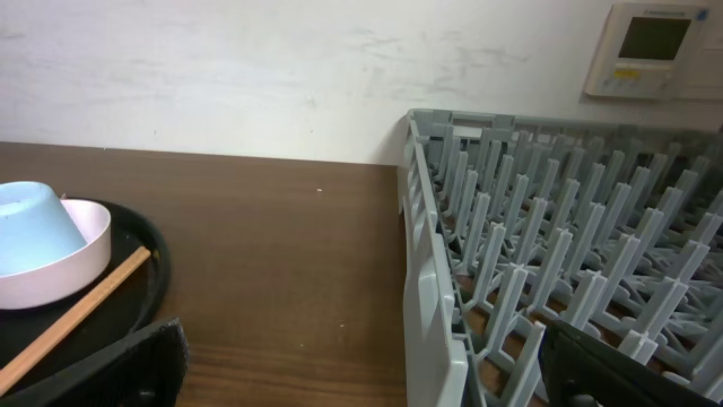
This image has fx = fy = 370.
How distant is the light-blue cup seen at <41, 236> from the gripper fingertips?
About 13.3 in.
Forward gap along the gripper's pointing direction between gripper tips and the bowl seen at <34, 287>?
About 6.6 in.
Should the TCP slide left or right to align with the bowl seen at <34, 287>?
Left.
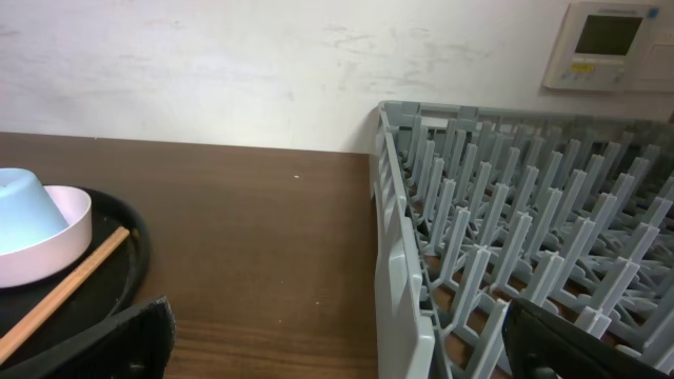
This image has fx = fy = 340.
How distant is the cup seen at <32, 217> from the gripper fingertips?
About 13.3 in.
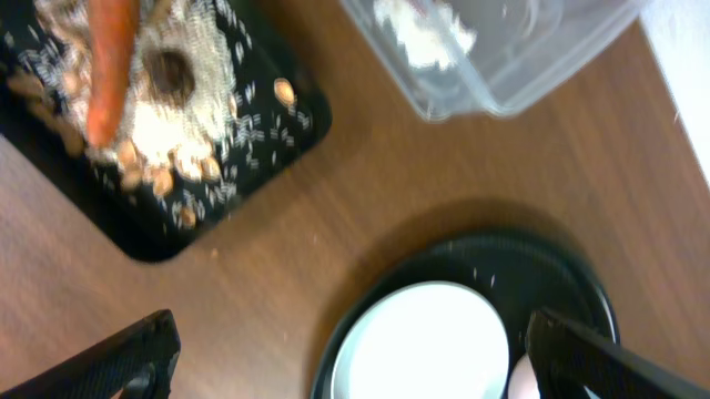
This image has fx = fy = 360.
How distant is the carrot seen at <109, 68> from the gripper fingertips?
About 10.3 in.
